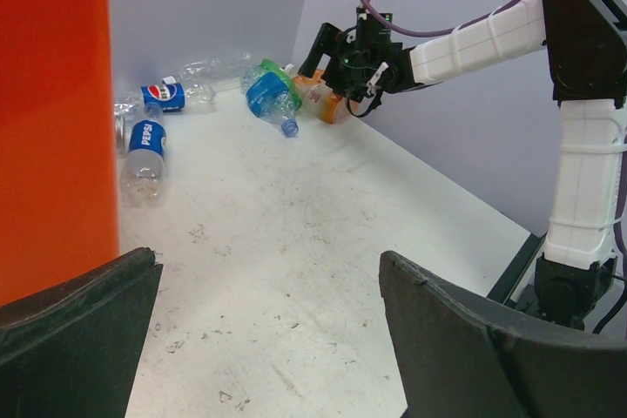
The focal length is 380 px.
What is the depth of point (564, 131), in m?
0.416
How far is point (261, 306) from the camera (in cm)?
48.9
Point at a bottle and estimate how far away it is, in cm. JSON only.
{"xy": [144, 169], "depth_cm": 56.2}
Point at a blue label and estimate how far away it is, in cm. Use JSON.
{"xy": [269, 86], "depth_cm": 79.5}
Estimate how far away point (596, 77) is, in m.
0.378
